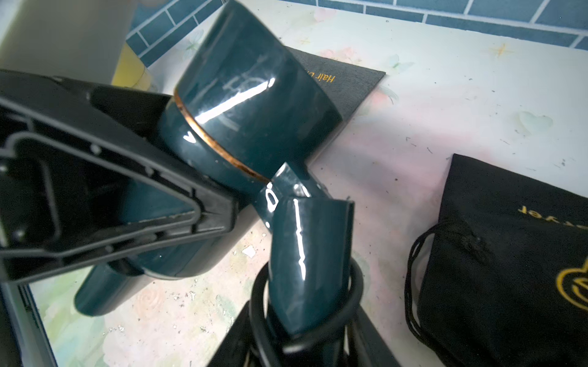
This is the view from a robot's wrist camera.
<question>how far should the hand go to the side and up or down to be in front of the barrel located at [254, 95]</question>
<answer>It needs 2cm to the left and 8cm up.</answer>
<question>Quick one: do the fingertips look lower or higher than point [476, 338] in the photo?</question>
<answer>The fingertips are higher in the photo.</answer>
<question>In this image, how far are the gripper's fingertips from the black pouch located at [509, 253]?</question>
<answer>I'd put it at 17cm.</answer>
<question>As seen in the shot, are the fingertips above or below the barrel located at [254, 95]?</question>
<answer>In the shot, the fingertips are below the barrel located at [254, 95].</answer>
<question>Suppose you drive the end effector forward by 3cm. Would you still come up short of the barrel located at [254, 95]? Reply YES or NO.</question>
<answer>NO</answer>
